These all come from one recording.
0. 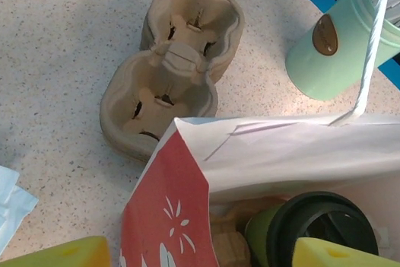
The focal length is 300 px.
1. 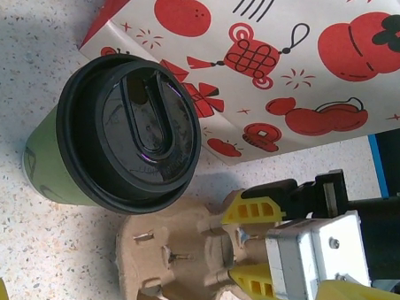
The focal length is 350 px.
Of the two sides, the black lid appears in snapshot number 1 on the left.
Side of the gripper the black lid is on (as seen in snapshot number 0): right
